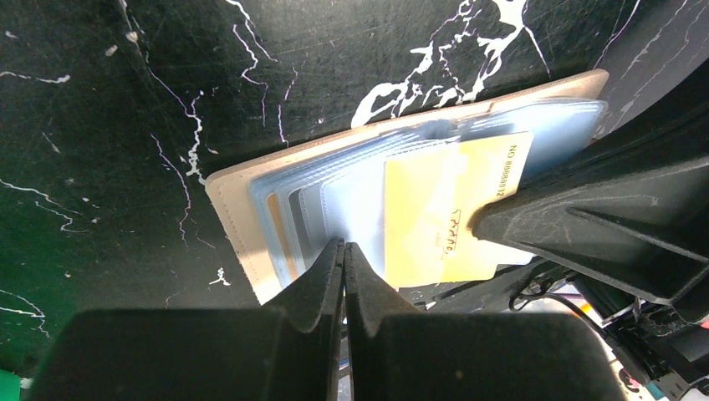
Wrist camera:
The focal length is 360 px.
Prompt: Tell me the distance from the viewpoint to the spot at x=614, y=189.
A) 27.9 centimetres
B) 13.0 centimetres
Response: B

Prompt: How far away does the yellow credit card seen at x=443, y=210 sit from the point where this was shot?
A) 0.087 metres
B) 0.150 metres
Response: B

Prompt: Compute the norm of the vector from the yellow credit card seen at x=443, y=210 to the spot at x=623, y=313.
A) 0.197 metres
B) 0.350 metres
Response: B

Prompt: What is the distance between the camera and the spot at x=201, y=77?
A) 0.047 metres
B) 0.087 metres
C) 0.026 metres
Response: B

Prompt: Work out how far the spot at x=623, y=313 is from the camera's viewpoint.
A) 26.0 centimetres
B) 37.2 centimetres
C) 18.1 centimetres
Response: B

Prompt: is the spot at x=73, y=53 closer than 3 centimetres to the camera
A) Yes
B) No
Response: B

